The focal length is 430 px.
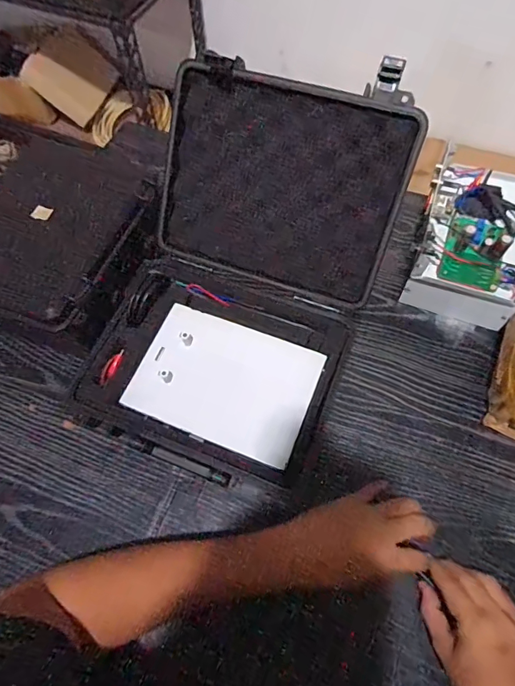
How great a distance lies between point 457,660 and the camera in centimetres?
39.6

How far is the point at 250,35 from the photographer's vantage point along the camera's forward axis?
122.9 centimetres

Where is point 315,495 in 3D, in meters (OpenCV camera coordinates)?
(0.068, 0.176, 0.502)

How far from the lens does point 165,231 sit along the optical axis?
0.557m

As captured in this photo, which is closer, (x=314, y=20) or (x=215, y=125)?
(x=215, y=125)

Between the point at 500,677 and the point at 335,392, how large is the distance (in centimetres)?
32.0

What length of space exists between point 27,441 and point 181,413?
223 mm

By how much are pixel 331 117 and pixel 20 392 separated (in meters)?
0.514

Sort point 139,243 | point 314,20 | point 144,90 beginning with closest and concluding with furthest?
point 139,243 < point 144,90 < point 314,20

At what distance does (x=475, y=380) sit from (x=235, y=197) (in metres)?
0.395

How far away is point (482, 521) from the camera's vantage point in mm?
506

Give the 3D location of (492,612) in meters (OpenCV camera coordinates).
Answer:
(0.214, 0.245, 0.395)

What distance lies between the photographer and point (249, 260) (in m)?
0.546

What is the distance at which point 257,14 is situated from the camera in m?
1.203

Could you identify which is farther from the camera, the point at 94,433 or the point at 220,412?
the point at 94,433

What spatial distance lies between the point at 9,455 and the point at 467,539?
56.8cm

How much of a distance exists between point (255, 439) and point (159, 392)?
12.6 cm

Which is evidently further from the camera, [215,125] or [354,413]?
[354,413]

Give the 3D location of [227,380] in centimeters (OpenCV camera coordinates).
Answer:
(-3.5, 4.4, 51.1)

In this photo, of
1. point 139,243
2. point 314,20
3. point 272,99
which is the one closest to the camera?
point 272,99

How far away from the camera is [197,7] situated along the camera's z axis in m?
1.093

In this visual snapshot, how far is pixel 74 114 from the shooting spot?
129.1 cm

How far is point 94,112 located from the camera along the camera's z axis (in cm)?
127.4
